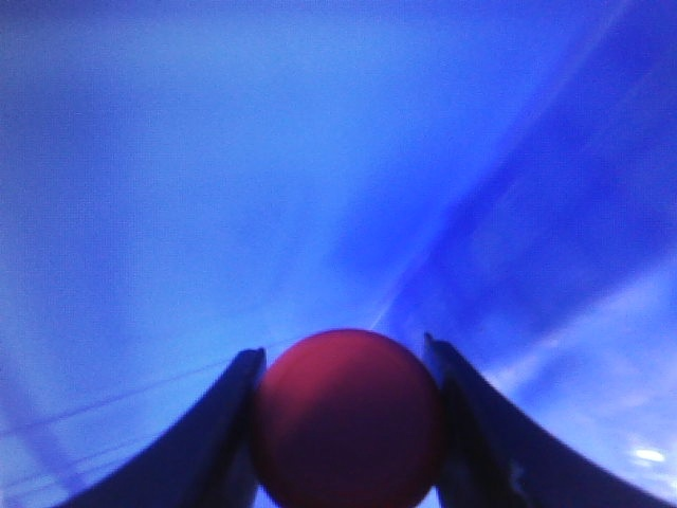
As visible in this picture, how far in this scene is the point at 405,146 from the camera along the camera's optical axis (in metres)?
0.115

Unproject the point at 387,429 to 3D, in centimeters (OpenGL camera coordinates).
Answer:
(0.9, -3.3, -9.2)

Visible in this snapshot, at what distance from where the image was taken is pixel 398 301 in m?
0.192

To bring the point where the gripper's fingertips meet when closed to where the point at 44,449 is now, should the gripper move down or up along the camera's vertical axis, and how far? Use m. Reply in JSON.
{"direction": "down", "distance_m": 0.039}

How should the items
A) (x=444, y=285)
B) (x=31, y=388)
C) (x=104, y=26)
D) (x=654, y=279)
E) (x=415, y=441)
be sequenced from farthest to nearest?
(x=444, y=285) → (x=31, y=388) → (x=654, y=279) → (x=415, y=441) → (x=104, y=26)

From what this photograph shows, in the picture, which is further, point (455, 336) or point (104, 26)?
point (455, 336)

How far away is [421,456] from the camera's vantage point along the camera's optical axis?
9.0cm

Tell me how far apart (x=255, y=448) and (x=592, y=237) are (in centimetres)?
8.8

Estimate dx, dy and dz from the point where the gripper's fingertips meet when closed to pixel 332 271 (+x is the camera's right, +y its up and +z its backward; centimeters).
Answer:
(-0.4, 2.3, -4.0)

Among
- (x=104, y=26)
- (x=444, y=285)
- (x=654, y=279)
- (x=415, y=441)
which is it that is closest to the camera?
(x=104, y=26)

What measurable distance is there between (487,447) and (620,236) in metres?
0.067

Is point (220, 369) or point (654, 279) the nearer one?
point (654, 279)

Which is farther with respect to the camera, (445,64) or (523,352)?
(523,352)

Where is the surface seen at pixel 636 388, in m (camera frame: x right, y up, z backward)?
(0.071, -0.035, -0.124)

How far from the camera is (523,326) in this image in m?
0.148

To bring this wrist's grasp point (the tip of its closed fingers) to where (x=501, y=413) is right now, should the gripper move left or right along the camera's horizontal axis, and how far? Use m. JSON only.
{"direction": "right", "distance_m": 0.023}

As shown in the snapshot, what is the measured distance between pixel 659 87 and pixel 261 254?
91 millimetres

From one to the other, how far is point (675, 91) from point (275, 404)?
95 mm

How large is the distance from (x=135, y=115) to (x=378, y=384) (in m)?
0.061

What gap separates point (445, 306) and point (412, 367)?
7.8 centimetres

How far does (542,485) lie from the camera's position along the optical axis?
0.211ft

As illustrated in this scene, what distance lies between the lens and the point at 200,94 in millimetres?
79

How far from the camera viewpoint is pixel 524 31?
0.099 metres

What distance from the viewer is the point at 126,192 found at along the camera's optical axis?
0.297 feet

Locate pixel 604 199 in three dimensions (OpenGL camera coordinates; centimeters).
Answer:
(6.0, 0.9, -11.7)

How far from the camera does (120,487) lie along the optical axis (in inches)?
2.63

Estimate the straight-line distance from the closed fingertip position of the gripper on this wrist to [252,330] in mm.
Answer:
58
